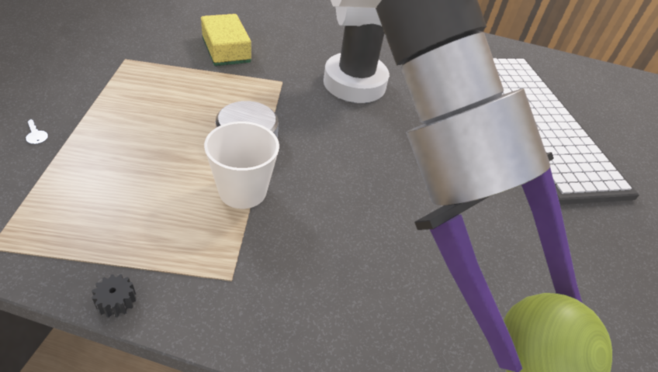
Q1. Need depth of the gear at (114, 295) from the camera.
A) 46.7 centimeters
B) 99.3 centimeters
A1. A) 46.7 centimeters

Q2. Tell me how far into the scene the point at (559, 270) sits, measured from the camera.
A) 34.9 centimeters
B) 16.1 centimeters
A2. A) 34.9 centimeters

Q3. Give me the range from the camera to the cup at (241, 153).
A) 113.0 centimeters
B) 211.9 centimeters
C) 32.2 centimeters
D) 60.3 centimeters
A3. D) 60.3 centimeters

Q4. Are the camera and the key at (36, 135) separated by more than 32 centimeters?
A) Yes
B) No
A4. A) Yes

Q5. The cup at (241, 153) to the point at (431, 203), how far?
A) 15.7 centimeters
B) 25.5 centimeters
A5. B) 25.5 centimeters

